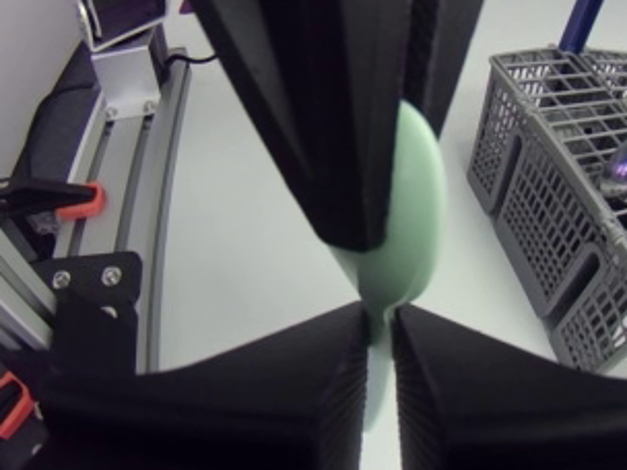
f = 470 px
**Estimate depth: the pale green flat plastic utensil at pixel (407, 213).
Options: 13.1 cm | 6.0 cm**
6.0 cm

**Estimate depth: pixel (153, 172).
Options: 10.3 cm | 5.5 cm | 35.4 cm | 19.1 cm**
35.4 cm

**Estimate depth: pixel (500, 25).
Options: 25.6 cm | 55.7 cm**
55.7 cm

